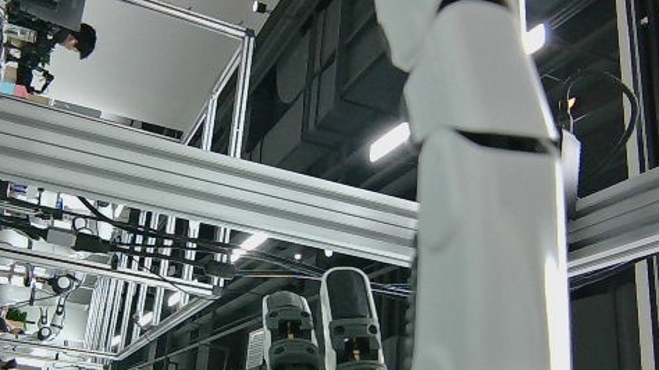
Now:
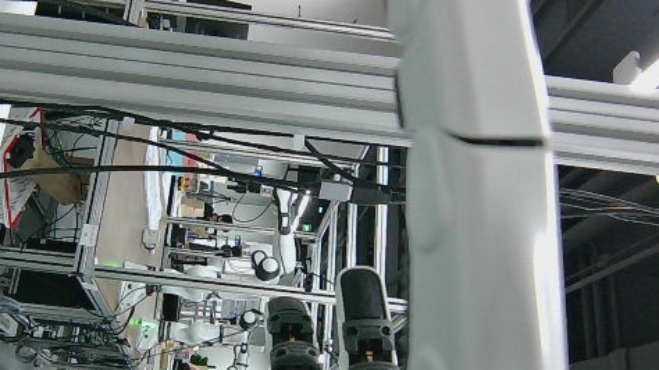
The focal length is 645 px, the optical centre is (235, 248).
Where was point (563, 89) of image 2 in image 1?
[259, 174]
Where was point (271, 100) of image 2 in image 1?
[6, 156]
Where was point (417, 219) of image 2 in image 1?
moved
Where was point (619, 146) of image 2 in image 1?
[295, 226]
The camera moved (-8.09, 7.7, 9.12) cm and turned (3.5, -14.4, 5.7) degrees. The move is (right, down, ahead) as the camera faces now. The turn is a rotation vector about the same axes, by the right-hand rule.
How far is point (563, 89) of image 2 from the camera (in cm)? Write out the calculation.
In image 1: (259, 174)
Lens distortion: small
Corrected for the turn = (259, 174) rotated by (-3.5, 14.4, -5.7) degrees = (420, 201)
Shift in x = 420 - 563 = -143 px
Pixels from centre = 420 - 235 = 185 px
Depth = (focal length * move right - pixels from centre * move ahead) / shift = (645 * (-8.09) - 185 * 9.12) / (-143) = (-5218.05 - 1687.2) / (-143) = -6905.25 / (-143) = 48.3 cm
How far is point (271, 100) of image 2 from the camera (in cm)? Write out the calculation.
In image 1: (6, 156)
Lens distortion: small
Corrected for the turn = (6, 156) rotated by (-3.5, 14.4, -5.7) degrees = (172, 214)
Shift in y = 214 - 100 = 114 px
Pixels from centre = 214 - 248 = -34 px
Depth = (focal length * move down - pixels from centre * move ahead) / shift = (645 * 7.7 - (-34) * 9.12) / 114 = (4966.5 - (-310.08)) / 114 = 5276.58 / 114 = 46.3 cm
